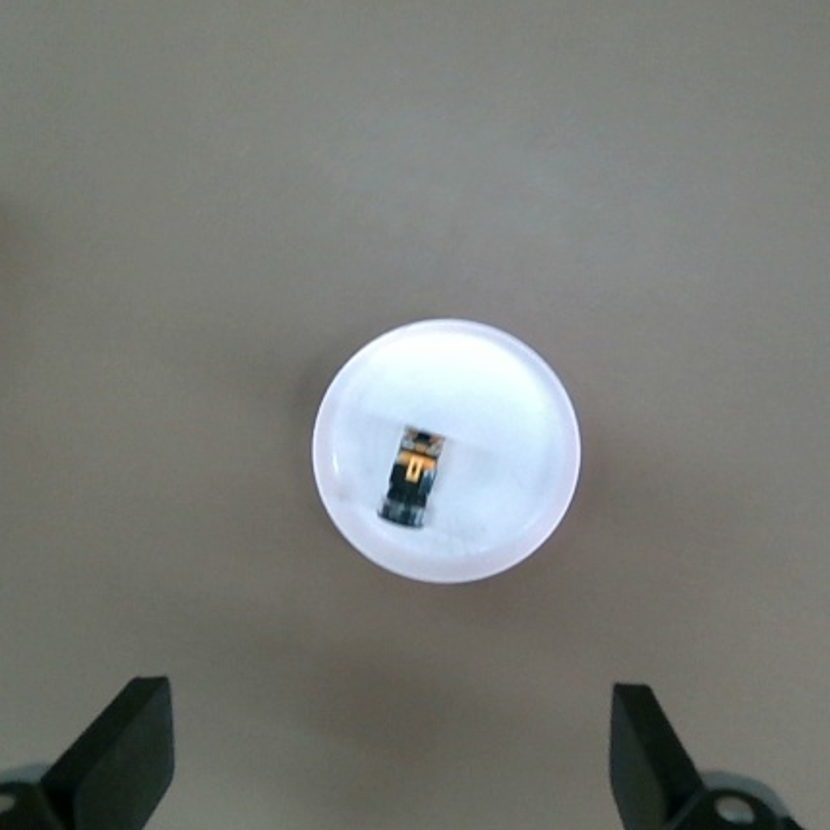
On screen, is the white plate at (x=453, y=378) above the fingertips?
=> Yes.
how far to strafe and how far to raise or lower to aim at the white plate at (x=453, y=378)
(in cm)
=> Move 1.8 centimeters right and 5.3 centimeters up to align with the white plate at (x=453, y=378).
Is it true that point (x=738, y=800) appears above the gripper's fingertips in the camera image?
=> No.
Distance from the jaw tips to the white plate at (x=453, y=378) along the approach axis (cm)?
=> 36.5 centimeters forward.
